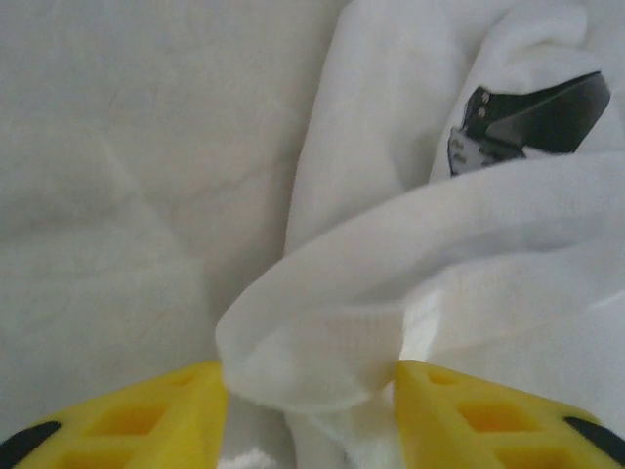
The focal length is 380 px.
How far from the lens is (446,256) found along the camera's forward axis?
0.111 metres

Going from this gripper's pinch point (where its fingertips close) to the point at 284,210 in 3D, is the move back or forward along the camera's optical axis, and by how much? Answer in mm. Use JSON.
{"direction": "forward", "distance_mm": 26}

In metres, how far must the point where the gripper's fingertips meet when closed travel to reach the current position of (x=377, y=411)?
0.018

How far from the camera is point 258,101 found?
4.44 inches

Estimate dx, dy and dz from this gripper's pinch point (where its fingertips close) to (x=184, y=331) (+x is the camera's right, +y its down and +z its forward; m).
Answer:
(-0.034, -0.009, 0.011)

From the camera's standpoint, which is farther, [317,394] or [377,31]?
[377,31]

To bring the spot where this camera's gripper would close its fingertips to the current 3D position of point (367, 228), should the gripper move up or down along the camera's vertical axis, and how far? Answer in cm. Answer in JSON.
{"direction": "up", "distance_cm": 3.7}

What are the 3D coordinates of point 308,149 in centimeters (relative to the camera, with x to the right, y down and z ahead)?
(0.0, -2.5, 11.2)

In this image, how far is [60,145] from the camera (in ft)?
0.287

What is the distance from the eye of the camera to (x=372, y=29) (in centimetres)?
11.8

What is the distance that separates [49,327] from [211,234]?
0.044m

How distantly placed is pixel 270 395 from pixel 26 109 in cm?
8.5

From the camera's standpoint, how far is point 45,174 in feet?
0.283

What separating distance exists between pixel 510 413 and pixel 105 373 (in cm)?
9.0

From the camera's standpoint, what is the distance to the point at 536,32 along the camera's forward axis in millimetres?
128

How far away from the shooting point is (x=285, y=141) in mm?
118

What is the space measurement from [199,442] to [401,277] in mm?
65

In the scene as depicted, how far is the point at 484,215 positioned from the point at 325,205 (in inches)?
1.90

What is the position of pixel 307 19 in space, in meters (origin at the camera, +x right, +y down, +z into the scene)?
(0.000, -0.068, 0.120)

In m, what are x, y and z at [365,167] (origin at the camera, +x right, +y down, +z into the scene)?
(0.018, -0.021, 0.117)

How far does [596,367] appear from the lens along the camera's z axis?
0.106m

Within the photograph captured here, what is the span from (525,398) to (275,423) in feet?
0.250

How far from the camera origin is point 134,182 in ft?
0.315

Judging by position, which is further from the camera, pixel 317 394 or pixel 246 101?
pixel 246 101

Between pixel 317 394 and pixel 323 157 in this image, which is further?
pixel 323 157
